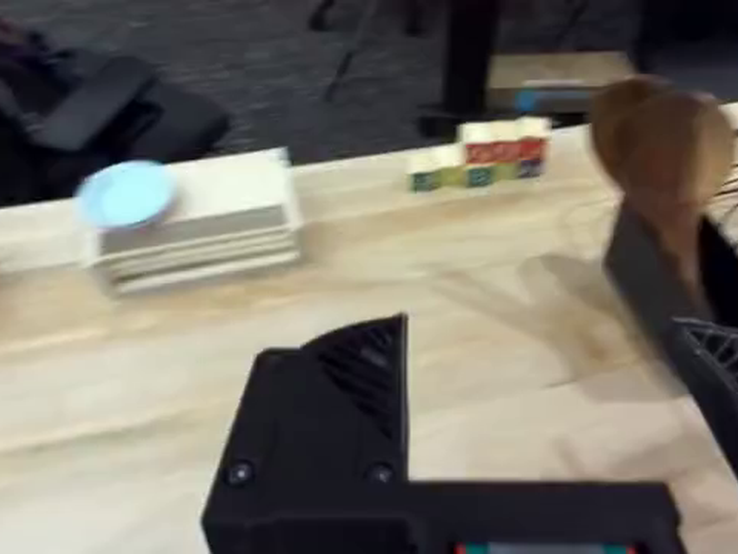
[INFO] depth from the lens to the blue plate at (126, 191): 0.524 metres
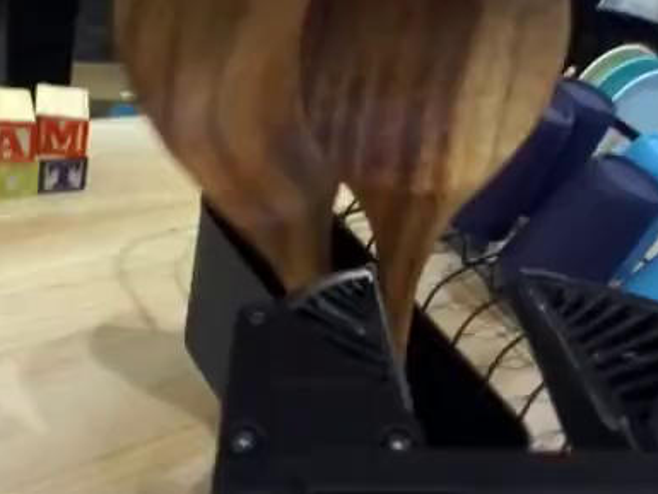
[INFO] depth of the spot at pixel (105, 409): 0.309 metres
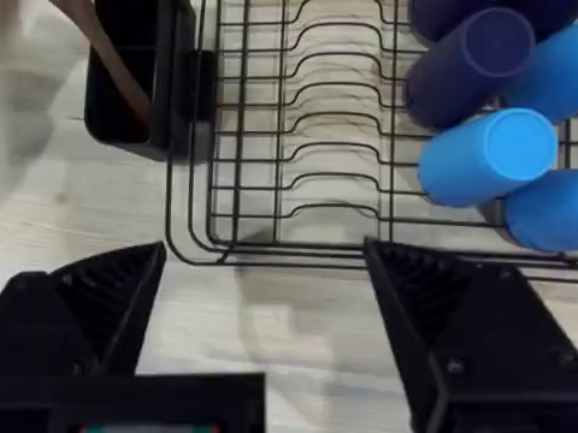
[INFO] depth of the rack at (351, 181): 0.441 metres
